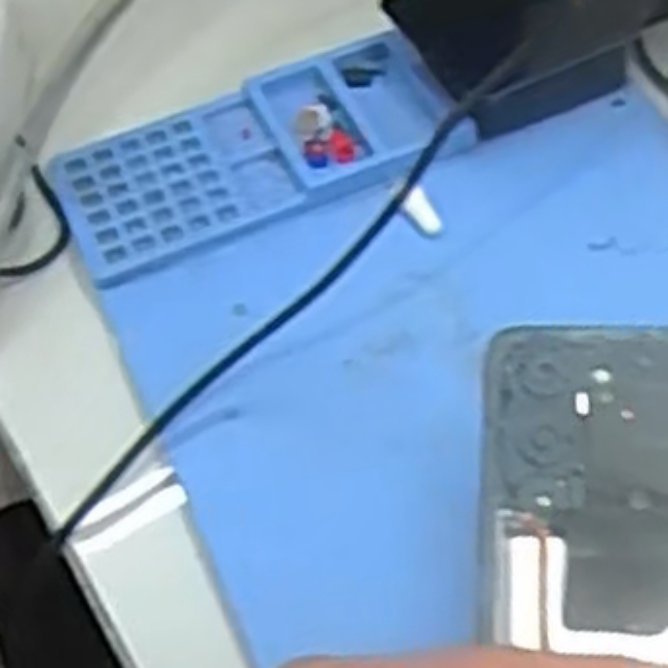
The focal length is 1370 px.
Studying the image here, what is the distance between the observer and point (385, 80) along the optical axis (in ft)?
1.760

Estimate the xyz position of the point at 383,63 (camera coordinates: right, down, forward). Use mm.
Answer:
(20, -106, 535)

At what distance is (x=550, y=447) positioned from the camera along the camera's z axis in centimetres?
35.4

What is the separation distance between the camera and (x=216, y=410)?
1.465ft

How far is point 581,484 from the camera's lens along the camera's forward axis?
0.349 meters

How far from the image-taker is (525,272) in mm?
468

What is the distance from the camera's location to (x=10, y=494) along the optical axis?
0.590 metres

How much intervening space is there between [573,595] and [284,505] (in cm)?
13.6

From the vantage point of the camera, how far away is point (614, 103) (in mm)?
515

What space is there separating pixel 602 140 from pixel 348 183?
0.097 metres

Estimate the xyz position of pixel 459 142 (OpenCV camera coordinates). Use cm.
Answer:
(4.7, -7.1, 50.5)

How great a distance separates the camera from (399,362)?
45.8 cm

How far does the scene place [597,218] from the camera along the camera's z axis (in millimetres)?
477

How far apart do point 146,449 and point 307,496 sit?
0.053m

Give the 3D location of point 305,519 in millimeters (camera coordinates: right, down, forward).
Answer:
(-8, 59, 452)
